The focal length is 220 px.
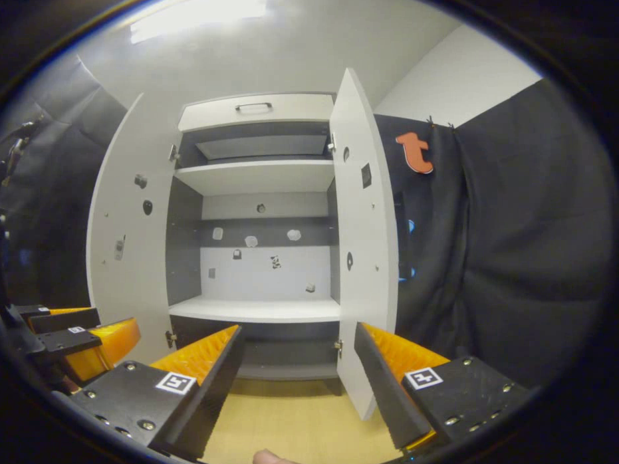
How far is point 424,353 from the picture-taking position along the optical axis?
9.3 cm

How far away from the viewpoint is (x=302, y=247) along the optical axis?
2.686ft

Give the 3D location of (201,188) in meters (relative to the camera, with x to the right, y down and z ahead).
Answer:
(-0.393, -0.186, 0.700)

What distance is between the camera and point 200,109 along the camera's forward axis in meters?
0.493

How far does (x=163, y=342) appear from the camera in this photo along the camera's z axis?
1.322ft

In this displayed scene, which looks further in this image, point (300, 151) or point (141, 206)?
point (300, 151)

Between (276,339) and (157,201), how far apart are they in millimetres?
703

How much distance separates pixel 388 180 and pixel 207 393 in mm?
311

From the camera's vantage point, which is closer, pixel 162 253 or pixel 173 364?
pixel 173 364

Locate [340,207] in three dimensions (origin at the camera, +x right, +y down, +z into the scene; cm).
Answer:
(7.3, -6.7, 49.9)

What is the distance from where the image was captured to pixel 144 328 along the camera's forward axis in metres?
0.350

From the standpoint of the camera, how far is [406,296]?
900 mm

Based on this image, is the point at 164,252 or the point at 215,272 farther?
the point at 215,272

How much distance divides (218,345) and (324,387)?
0.625 metres

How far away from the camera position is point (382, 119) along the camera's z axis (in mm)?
1029

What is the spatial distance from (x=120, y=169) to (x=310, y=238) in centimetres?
69.3

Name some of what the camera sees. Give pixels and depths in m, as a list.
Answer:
- shoe cabinet [259,175]: 0.622 m

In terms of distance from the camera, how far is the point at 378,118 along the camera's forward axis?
40.40 inches
